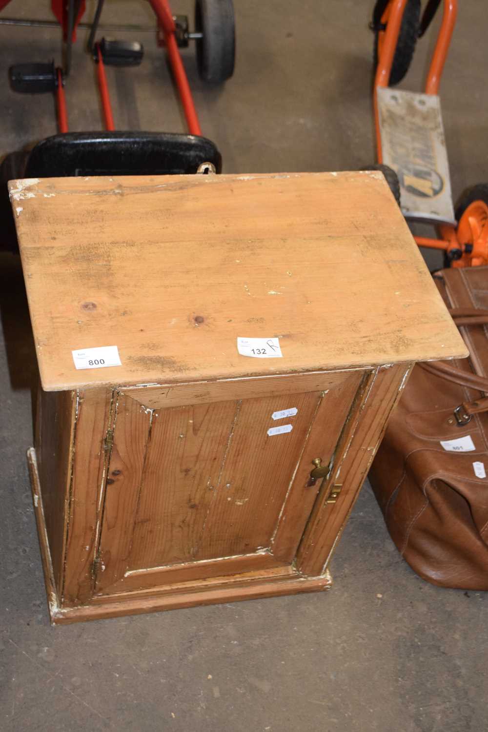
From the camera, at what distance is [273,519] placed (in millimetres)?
1706

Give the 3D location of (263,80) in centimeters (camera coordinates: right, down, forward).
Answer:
(8, -117, 340)

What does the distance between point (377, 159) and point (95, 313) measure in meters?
1.82

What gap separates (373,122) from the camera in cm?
332

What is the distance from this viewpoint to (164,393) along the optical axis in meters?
1.28

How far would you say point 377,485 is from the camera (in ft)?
6.88

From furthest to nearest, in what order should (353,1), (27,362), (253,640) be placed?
(353,1)
(27,362)
(253,640)

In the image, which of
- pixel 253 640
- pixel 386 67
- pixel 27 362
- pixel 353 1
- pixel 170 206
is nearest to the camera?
pixel 170 206

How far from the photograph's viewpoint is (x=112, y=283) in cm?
131

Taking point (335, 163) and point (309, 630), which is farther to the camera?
point (335, 163)

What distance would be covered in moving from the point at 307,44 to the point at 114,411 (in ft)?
9.13

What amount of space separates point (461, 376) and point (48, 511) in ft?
3.16

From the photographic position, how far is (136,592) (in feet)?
5.88

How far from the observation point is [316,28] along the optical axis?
3.70 m

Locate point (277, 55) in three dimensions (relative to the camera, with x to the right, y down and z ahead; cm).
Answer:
(14, -132, 353)

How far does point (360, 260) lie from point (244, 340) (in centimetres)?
29

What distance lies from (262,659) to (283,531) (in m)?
0.31

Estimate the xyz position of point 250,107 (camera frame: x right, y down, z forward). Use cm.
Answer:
(3, -102, 329)

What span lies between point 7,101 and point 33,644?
2.08 m

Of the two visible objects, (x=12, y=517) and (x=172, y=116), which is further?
(x=172, y=116)

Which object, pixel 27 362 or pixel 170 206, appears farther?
pixel 27 362

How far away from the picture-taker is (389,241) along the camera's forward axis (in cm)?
147

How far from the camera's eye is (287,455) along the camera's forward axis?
153 cm
